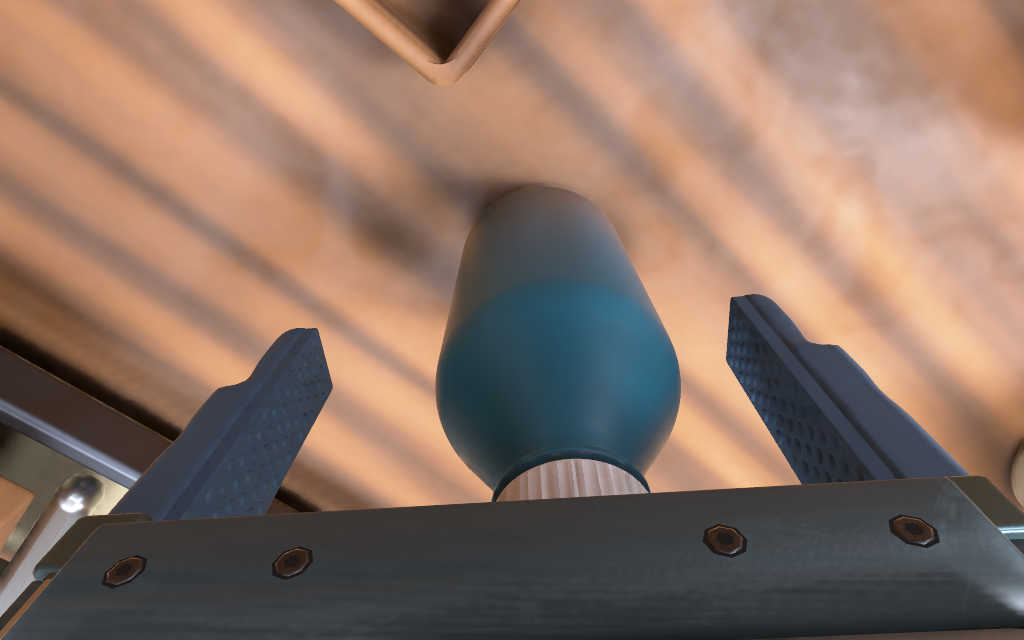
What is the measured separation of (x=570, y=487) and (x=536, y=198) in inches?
4.44

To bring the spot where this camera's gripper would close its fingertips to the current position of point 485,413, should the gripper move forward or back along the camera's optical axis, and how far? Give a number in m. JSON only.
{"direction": "back", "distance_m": 0.051}

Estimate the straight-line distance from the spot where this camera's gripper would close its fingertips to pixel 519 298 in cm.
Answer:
4.5

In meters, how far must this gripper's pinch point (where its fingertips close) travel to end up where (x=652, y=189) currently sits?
0.076

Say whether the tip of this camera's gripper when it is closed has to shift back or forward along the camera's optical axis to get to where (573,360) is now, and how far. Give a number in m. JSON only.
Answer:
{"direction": "back", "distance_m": 0.053}

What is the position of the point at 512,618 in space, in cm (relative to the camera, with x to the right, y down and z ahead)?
(0.0, 3.1, 6.1)

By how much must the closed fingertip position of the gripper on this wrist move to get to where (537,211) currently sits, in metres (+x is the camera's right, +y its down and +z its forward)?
(0.004, -0.038, 0.005)

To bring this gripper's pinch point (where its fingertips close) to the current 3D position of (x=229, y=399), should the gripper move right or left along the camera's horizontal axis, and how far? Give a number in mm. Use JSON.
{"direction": "left", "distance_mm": 65}

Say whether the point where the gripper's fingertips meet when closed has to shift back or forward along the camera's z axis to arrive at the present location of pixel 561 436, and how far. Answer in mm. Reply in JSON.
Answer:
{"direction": "back", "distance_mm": 61}

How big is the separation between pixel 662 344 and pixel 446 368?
0.046 meters

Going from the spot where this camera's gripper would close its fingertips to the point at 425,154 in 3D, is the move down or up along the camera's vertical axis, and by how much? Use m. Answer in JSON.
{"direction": "up", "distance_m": 0.061}

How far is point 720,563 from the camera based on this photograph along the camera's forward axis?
6.4 cm

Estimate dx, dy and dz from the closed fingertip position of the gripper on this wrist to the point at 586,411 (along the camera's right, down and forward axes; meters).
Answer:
(0.010, 0.010, -0.058)

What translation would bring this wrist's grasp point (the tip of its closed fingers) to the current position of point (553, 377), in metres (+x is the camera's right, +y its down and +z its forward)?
(0.005, 0.004, -0.055)

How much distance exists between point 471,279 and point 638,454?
0.199 feet

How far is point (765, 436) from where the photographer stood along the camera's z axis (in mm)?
245

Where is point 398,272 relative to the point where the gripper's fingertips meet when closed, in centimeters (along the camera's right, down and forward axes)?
(-4.4, -2.4, 5.0)

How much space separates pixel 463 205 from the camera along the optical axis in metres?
0.202

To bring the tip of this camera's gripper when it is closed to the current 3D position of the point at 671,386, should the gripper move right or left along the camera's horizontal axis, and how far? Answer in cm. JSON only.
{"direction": "right", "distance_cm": 3.0}

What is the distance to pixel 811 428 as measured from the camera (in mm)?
112
